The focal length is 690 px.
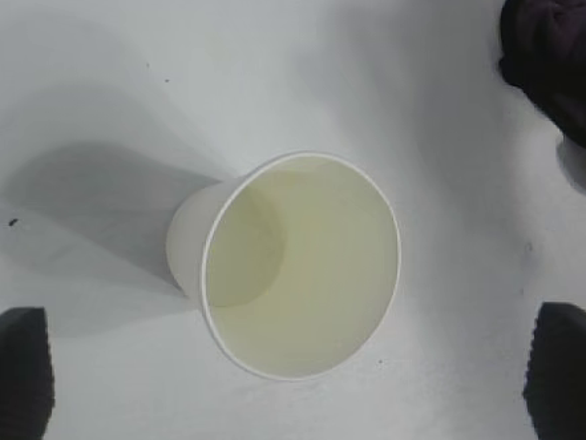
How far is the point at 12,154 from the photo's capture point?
0.238 m

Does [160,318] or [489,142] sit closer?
[160,318]

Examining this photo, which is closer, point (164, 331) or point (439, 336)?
point (164, 331)

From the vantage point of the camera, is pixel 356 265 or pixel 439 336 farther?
pixel 439 336

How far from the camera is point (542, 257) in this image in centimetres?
34.4

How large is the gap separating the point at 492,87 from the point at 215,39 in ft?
0.454

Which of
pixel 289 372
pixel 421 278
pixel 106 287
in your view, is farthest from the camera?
pixel 421 278

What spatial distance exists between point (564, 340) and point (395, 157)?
0.200 m

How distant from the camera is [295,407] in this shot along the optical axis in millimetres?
291

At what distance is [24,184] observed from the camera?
24.0cm

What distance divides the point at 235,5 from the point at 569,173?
0.626 ft

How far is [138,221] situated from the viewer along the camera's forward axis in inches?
10.15

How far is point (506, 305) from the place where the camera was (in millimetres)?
336

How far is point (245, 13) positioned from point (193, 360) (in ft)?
0.453

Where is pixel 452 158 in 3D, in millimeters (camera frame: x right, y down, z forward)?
(74, -28, 317)

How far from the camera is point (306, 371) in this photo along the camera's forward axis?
0.222 metres

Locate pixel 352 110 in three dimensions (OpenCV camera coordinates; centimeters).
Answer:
(2.6, -4.7, 29.4)

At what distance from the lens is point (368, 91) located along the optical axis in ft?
0.972

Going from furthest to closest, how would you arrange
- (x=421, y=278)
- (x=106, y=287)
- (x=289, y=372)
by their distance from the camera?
(x=421, y=278) > (x=106, y=287) > (x=289, y=372)

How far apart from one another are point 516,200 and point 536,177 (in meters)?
0.017

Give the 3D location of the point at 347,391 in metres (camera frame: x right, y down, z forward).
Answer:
(0.024, 0.074, 0.301)

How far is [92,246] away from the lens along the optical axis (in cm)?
25.1

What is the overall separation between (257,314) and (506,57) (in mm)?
172
